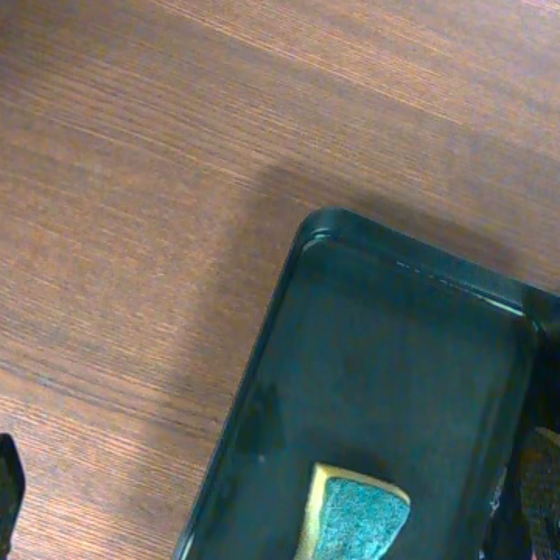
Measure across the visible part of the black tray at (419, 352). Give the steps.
True span ≈ 17.9 cm
Opposite edges: (245, 378), (505, 477)
Span in the image = √((505 - 245)² + (477 - 378)²) = 278 px
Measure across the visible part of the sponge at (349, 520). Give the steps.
True span ≈ 5.3 cm
Opposite edges: (306, 511), (399, 531)
Span in the image = √((399 - 306)² + (531 - 511)²) = 95 px
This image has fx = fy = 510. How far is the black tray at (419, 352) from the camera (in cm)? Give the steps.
Depth = focal length × true span / span in the image = 510 × 17.9 / 278 = 32.8 cm
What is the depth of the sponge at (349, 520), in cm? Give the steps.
Depth = focal length × true span / span in the image = 510 × 5.3 / 95 = 28.5 cm
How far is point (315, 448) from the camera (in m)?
0.31
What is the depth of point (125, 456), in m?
0.30
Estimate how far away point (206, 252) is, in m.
0.33
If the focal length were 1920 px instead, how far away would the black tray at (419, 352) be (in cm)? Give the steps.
Depth = focal length × true span / span in the image = 1920 × 17.9 / 278 = 123.6 cm
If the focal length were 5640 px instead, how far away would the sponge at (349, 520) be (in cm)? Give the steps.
Depth = focal length × true span / span in the image = 5640 × 5.3 / 95 = 314.7 cm
